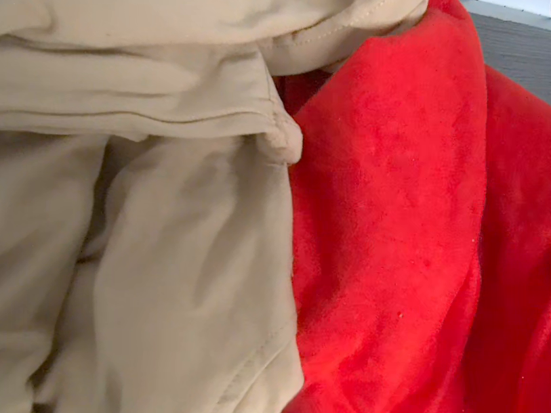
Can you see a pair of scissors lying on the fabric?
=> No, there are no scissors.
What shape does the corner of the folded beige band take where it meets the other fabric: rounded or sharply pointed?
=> Rounded
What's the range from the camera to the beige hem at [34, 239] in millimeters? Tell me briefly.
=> Looks like 163 mm.
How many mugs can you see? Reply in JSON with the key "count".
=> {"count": 0}
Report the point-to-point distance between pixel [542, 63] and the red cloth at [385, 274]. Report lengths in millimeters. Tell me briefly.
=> Just about 400 mm.
